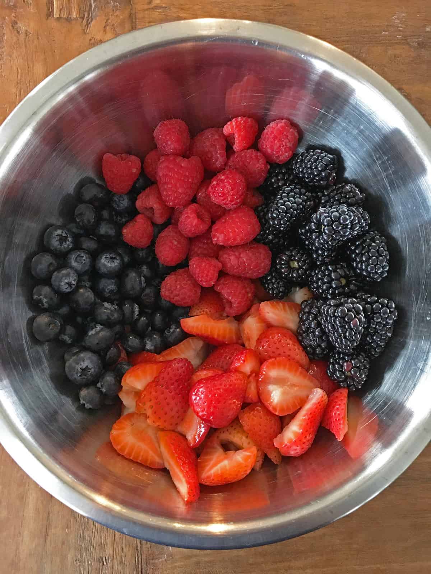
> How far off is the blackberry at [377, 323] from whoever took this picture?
approx. 26.7 centimetres
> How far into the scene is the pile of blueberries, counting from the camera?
approx. 29.1 centimetres
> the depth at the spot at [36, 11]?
approx. 30.2 centimetres
